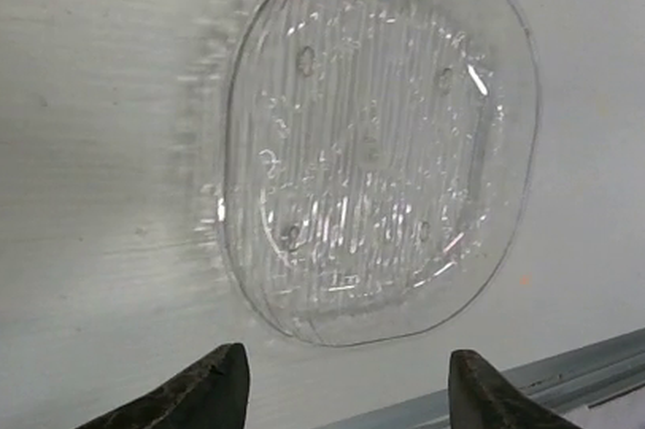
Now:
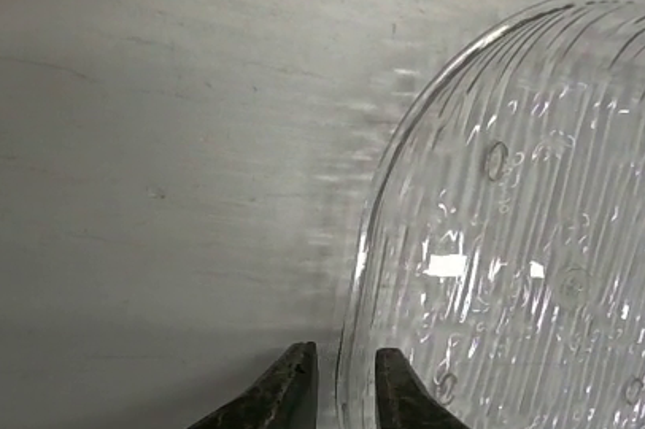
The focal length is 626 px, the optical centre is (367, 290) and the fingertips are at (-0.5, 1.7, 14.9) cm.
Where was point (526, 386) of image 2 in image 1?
[349, 232]
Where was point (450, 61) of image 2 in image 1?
out of view
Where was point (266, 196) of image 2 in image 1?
[138, 97]
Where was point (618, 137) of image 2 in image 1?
[389, 40]
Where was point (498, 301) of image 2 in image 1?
[321, 167]
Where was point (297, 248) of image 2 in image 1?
[169, 137]
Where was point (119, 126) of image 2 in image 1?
[3, 49]
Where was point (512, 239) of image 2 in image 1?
[325, 119]
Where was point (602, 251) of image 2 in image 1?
[389, 127]
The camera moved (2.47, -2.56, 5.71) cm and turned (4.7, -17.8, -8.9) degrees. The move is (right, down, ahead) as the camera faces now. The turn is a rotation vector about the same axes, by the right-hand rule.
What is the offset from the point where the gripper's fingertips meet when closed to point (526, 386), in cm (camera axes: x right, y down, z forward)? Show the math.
Match in image 1: (349, 232)
Lens distortion: small
Corrected for the turn = (349, 232) rotated by (-4.7, 17.8, 8.9) degrees = (553, 296)
Disparity in y = 296 - 386 = -90 px
Pixels from centre = 296 - 290 = 6 px
Depth = (focal length · move down - pixels from centre · move ahead) / disparity = (626 · (-2.56) - 6 · 5.71) / (-90) = (-1602.56 - 34.26) / (-90) = -1636.82 / (-90) = 18.2 cm
Right of the camera = (x - centre x) · depth / focal length = (526 - 367) · 18.2 / 626 = 4.6 cm
Down from the camera = (y - centre y) · depth / focal length = (386 - 290) · 18.2 / 626 = 2.8 cm
Offset = (right, down, depth) - fingertips = (4.6, 2.8, 18.2) - (-0.5, 1.7, 14.9) = (5.1, 1.1, 3.3) cm
Would closing now pinch that exact spot? no
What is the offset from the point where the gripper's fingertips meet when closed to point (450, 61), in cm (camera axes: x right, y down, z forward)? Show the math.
Match in image 1: out of view, so can't triangulate
Depth by eye ≈ 14.8 cm
Right of the camera = (x - centre x) · depth / focal length = (450 - 367) · 14.8 / 626 = 2.0 cm
Down from the camera = (y - centre y) · depth / focal length = (61 - 290) · 14.8 / 626 = -5.4 cm
Offset = (right, down, depth) - fingertips = (2.0, -5.4, 14.8) - (-0.5, 1.7, 14.9) = (2.5, -7.1, -0.1) cm
Would closing now pinch that exact spot? no
